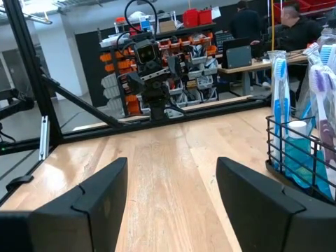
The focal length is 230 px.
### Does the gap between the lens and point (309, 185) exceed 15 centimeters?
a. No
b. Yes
b

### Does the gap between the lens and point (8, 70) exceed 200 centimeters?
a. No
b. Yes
b

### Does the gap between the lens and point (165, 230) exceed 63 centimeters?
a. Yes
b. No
b

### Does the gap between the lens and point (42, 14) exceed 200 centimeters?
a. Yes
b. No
a

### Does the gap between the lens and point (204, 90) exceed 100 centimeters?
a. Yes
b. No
a

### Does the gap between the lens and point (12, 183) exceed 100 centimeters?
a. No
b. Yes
a

